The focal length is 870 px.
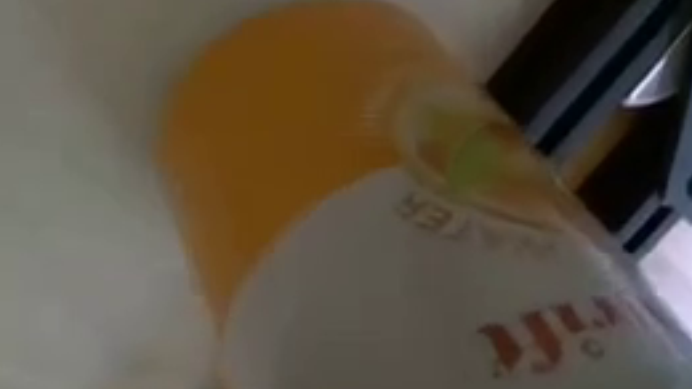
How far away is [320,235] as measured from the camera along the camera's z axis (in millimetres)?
125

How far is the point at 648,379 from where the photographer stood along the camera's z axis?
96 millimetres

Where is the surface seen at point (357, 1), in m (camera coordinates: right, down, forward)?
(0.003, -0.037, 0.176)

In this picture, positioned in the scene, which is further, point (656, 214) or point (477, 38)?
point (656, 214)

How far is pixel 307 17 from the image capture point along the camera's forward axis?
0.167m

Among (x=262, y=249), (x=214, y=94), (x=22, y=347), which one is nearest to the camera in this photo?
(x=262, y=249)

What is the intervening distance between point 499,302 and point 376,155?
0.111ft

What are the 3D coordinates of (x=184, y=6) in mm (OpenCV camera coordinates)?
(-30, -35, 175)

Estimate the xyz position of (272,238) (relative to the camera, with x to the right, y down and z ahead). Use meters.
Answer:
(-0.010, 0.007, 0.131)

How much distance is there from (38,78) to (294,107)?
5.6 centimetres

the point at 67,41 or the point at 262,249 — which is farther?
the point at 67,41

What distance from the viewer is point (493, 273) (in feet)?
0.365

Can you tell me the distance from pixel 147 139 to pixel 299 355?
3.45 inches

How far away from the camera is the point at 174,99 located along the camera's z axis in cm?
17.2

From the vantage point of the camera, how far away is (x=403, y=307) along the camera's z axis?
0.110 metres

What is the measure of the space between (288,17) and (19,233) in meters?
0.074

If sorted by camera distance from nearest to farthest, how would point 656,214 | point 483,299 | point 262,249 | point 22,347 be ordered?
point 483,299
point 262,249
point 22,347
point 656,214

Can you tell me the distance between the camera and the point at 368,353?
0.356ft

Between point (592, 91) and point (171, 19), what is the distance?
0.101 metres

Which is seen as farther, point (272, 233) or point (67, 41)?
point (67, 41)

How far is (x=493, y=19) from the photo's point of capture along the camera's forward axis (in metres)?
0.206

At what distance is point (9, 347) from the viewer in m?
0.205
